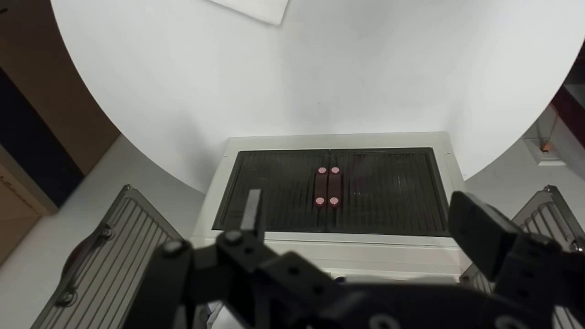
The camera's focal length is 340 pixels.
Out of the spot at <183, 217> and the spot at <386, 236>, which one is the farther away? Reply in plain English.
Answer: As for the spot at <183, 217> and the spot at <386, 236>, the farther away is the spot at <183, 217>.
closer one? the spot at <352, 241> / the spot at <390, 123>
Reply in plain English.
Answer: Of the two, the spot at <352, 241> and the spot at <390, 123>, the one nearest the camera is the spot at <352, 241>.
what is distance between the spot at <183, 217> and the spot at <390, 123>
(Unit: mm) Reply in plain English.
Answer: Taking depth into account, the spot at <183, 217> and the spot at <390, 123> are 676 mm apart.
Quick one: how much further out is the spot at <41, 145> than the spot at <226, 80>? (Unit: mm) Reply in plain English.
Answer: Behind the spot at <226, 80>, at a greater camera distance, sits the spot at <41, 145>, by 374 mm.
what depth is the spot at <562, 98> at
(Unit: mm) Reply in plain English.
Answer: The camera is separated from the spot at <562, 98> by 1100 mm.
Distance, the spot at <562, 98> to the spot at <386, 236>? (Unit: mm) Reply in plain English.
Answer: A straight line from the spot at <562, 98> to the spot at <386, 236> would be 1001 mm long.
